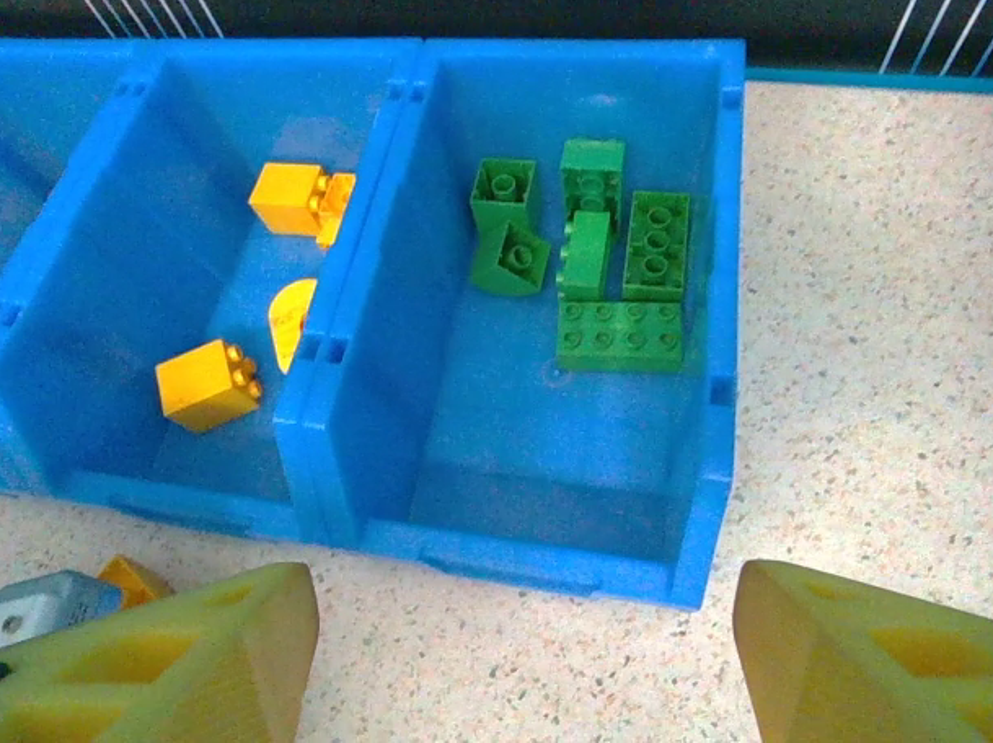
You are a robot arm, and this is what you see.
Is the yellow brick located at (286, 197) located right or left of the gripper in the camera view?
left
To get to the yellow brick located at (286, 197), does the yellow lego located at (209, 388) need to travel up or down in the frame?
up
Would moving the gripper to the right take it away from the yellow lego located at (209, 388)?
yes
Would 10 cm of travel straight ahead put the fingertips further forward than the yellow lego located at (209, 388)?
no
